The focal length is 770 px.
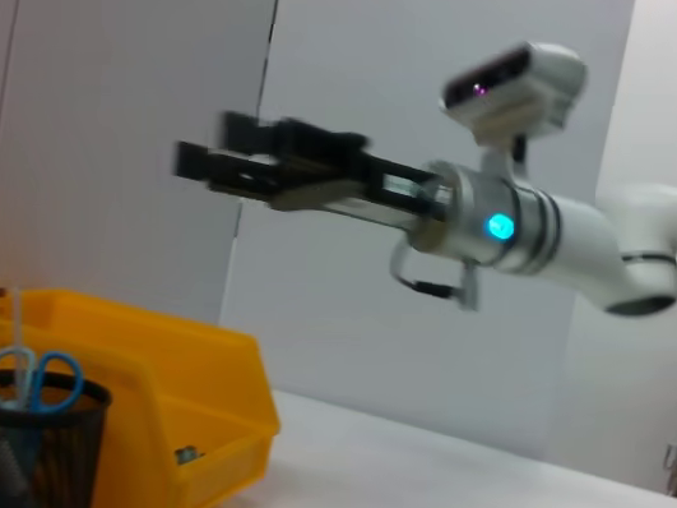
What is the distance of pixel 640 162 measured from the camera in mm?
2356

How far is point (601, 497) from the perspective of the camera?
0.75 metres

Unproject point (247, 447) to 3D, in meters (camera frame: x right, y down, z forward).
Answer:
(-0.061, 0.131, 0.528)

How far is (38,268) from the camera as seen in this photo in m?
0.63

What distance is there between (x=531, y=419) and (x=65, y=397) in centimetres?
55.4

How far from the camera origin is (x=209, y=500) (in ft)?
1.60

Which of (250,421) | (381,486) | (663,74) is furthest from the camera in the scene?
(663,74)

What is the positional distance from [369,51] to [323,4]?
0.255ft

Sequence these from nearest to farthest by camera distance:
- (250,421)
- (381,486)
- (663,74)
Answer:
1. (250,421)
2. (381,486)
3. (663,74)

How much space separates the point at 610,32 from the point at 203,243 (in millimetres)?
491

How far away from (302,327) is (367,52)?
326 millimetres

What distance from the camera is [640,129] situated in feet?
7.72

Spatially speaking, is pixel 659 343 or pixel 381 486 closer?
pixel 381 486

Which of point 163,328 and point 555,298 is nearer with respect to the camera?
point 163,328

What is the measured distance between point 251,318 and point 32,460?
1.798 feet

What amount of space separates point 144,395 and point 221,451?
7.4 cm

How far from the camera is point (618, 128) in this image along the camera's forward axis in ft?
7.78

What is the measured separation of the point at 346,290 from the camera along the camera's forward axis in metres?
0.90

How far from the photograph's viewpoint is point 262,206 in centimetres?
92.4

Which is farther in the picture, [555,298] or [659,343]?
[659,343]

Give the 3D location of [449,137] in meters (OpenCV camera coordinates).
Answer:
(0.124, -0.131, 0.866)

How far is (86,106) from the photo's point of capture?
640 millimetres

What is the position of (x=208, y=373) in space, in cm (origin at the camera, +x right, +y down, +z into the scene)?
(-9.7, 8.9, 58.1)
